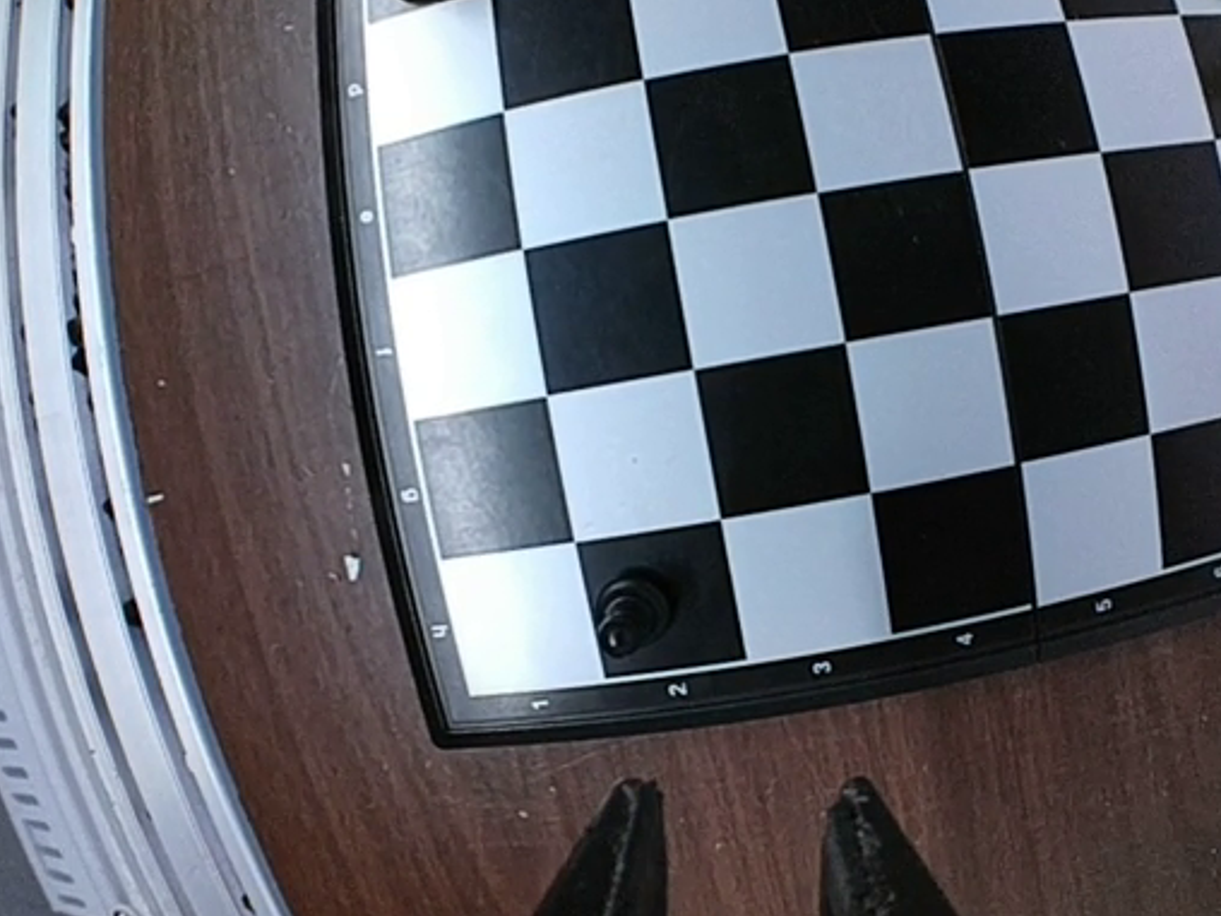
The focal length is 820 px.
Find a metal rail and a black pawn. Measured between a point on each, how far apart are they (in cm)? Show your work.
Metal rail: at (44, 407), depth: about 19.2 cm
Black pawn: at (633, 611), depth: about 16.2 cm
Gap across the image: about 19.7 cm
Depth gap = 19.2 - 16.2 = 3.0 cm
Distance = sqrt(gap across the image^2 + depth gap^2) = sqrt(19.7^2 + 3.0^2) = 19.9 cm
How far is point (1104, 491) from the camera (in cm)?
16.4
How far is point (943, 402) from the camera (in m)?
0.17
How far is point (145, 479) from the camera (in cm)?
19.1
